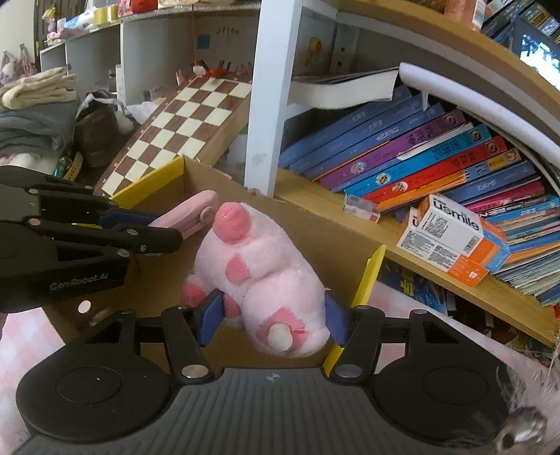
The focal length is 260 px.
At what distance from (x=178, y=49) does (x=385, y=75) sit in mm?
563

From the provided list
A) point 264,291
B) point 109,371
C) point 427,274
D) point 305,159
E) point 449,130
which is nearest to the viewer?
point 109,371

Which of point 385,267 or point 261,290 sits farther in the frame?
point 385,267

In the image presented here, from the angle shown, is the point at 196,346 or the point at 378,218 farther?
the point at 378,218

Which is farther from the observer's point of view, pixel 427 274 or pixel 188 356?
pixel 427 274

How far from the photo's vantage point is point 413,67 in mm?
170

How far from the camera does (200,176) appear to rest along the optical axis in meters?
0.28

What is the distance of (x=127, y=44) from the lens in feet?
1.30

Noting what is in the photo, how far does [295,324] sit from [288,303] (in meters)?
0.01

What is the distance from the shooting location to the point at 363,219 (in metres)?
0.36

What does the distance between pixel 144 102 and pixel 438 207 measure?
58.6cm

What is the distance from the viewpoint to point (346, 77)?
0.829 feet

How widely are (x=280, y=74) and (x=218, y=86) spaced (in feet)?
0.54

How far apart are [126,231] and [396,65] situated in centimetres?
51.0

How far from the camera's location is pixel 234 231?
130 mm

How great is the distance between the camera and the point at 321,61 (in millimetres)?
381

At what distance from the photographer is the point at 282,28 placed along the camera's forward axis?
207 millimetres

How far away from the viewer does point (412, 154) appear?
0.30 metres

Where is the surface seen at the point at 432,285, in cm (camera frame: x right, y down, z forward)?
(30.4, 9.8, 41.9)

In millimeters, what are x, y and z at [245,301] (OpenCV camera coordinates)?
(-13, 35, 129)

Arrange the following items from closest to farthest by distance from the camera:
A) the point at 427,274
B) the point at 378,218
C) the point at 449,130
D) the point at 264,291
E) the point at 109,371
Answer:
1. the point at 109,371
2. the point at 264,291
3. the point at 449,130
4. the point at 427,274
5. the point at 378,218

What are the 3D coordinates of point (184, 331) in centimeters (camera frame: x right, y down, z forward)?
(-2.8, 3.1, 7.6)

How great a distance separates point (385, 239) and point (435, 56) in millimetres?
357
